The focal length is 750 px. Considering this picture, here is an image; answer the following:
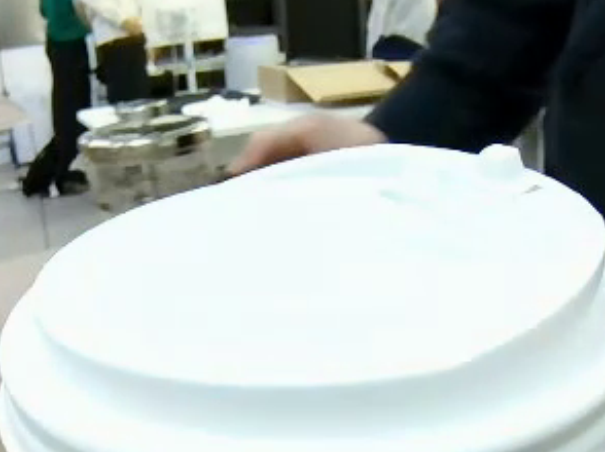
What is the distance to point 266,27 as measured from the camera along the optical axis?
6797mm

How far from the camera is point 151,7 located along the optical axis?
4712 millimetres

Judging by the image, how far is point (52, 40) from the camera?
14.699 ft

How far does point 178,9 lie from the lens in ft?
15.81

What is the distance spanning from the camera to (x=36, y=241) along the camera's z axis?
147.87 inches

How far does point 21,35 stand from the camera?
231.40 inches

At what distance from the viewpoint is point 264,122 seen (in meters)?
1.57
